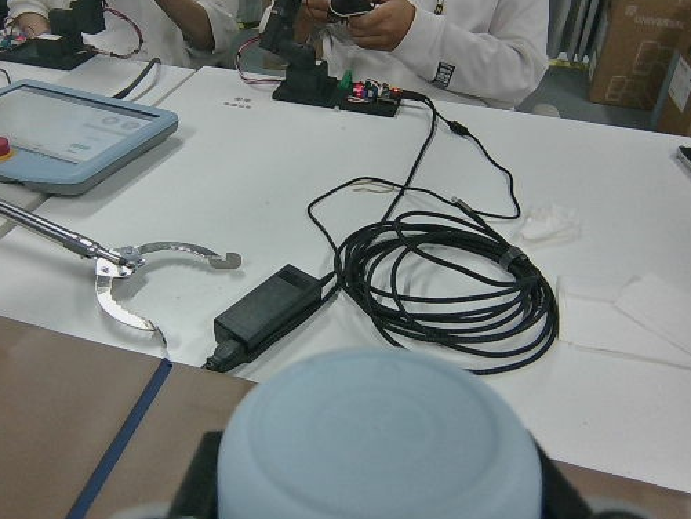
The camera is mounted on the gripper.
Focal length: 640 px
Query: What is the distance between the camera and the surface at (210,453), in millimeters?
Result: About 141 mm.
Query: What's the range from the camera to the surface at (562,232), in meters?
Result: About 0.752 m.
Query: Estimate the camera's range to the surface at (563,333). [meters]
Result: About 0.628 m.
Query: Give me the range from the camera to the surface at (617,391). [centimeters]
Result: About 57.7 cm.
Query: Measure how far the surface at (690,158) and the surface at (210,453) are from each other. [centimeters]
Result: About 92.0 cm.
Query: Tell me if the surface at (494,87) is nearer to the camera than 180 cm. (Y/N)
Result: Y.
